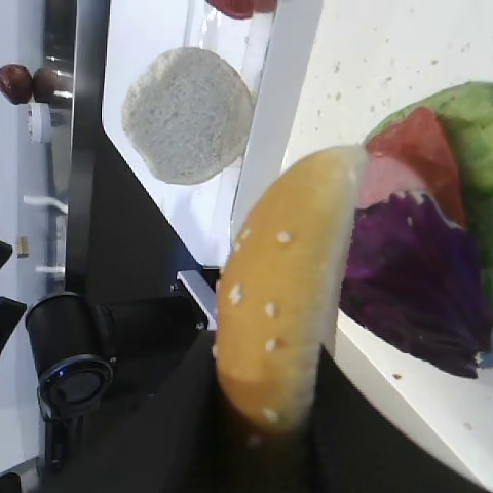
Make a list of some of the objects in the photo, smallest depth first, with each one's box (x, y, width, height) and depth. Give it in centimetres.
1. red tomato slice: [362, 107, 103, 119]; 18.4 cm
2. white tray: [103, 0, 218, 266]; 29.1 cm
3. white round patty: [122, 47, 132, 138]; 32.5 cm

